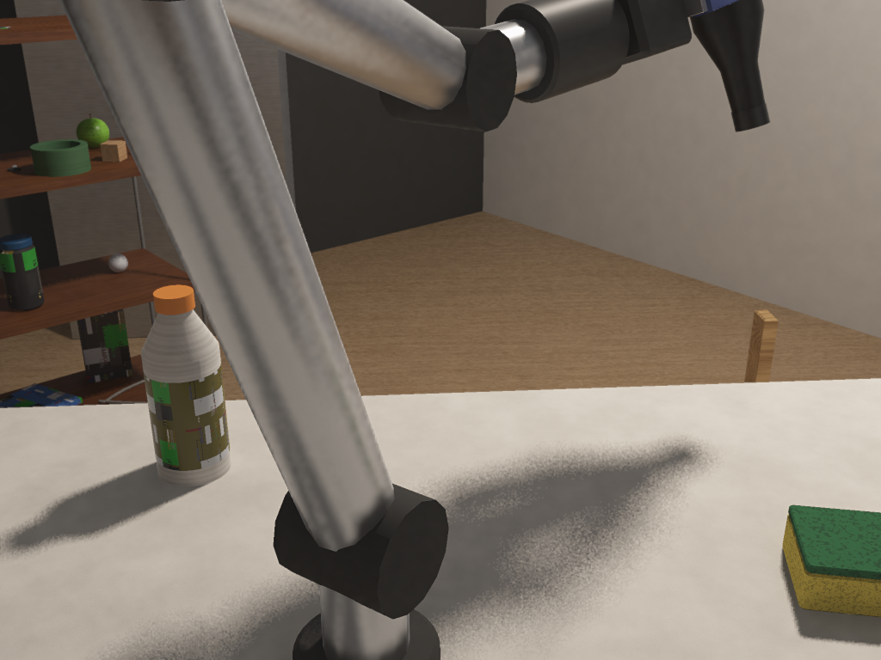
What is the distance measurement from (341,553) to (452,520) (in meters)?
0.24

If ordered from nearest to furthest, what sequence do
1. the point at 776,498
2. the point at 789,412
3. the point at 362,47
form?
the point at 362,47 < the point at 776,498 < the point at 789,412

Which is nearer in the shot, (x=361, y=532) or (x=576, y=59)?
(x=361, y=532)

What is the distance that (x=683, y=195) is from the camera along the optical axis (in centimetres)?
343.5

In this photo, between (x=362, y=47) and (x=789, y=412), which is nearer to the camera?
(x=362, y=47)

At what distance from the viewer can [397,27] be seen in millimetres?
472

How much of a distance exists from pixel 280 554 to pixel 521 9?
40.2 cm

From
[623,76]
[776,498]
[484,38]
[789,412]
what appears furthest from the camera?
[623,76]

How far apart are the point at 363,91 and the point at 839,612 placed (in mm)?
3336

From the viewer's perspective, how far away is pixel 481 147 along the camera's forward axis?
4195 mm

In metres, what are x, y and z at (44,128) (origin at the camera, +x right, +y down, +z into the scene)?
(-1.152, -0.587, 2.715)

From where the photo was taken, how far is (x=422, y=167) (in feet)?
13.16

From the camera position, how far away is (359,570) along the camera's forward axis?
18.55 inches

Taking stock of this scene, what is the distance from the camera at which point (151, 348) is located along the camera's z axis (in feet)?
2.34

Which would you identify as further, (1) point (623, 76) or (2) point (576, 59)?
(1) point (623, 76)

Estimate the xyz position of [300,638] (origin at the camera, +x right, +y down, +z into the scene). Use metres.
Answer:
(-0.081, 0.179, 0.542)

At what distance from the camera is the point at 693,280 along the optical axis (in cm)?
347.5

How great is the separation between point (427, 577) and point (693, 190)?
309.9 centimetres

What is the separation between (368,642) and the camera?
508 millimetres

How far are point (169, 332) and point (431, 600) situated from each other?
0.28 meters

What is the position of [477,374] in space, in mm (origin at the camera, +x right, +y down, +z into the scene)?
(108, 131, 2752)

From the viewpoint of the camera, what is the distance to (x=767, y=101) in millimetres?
3079

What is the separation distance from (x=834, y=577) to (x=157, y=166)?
0.49 metres
